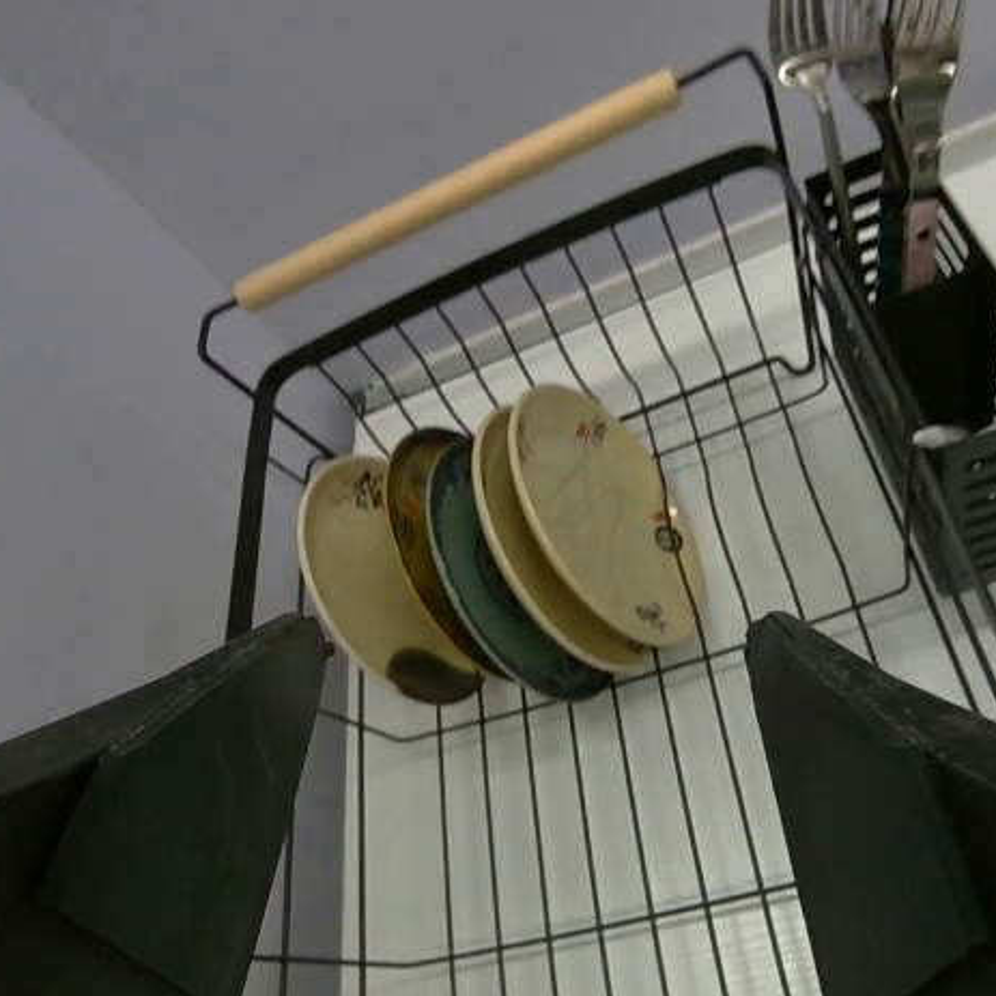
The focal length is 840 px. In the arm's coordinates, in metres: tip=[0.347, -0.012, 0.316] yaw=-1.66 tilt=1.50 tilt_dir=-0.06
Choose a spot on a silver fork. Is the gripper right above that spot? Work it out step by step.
Silver fork: at (799, 31)
Going straight down, the gripper lands at: (833, 908)
Gap right in the picture ≈ 0.079 m, ignoring height (the point only appears left of the landing spot because of the viewpoint)
Gap up in the picture ≈ 0.278 m
Picture right, in the arm's axes = (cos(yaw), sin(yaw)) = (cos(-1.66), sin(-1.66)) = (-0.089, -0.996)
Picture up, in the arm's axes = (-sin(yaw), cos(yaw)) = (0.996, -0.089)
Move = gap right · picture right + gap up · picture up = 0.079 · (-0.089, -0.996) + 0.278 · (0.996, -0.089) = (0.270, -0.103) m
Goal = tip + move = (0.347, -0.012) + (0.270, -0.103) = (0.617, -0.115) m
Distance to move = √(0.270² + (-0.103)²) = 0.289 m
Lined up (within 0.02 m)? 0.289 ≥ 0.02, so no
